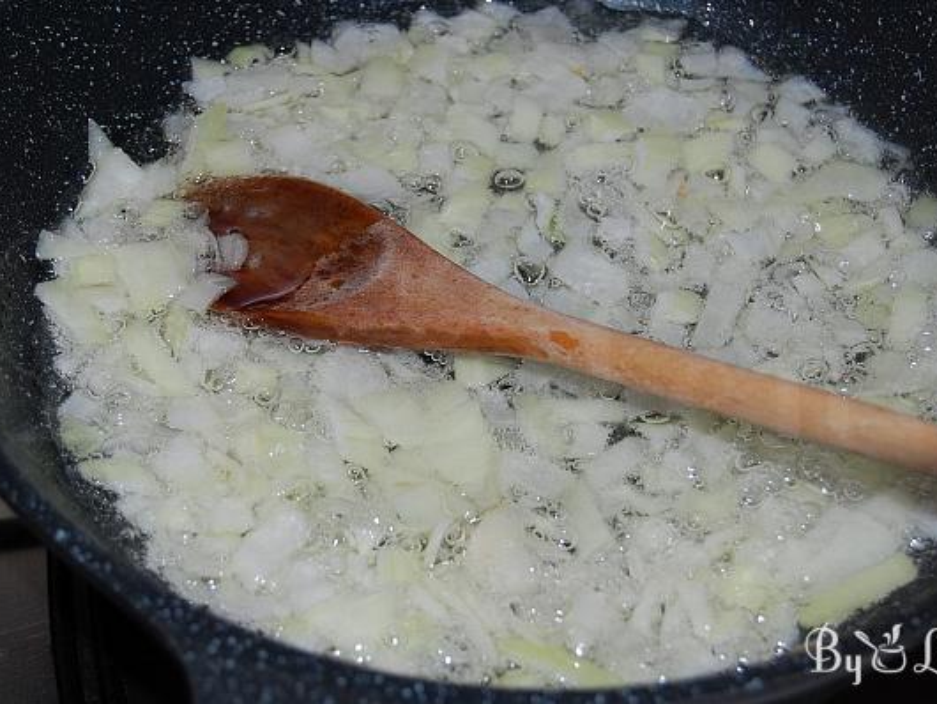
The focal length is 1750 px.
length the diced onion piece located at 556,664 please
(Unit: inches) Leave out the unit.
1.1
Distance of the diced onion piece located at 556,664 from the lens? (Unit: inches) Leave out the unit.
15.5
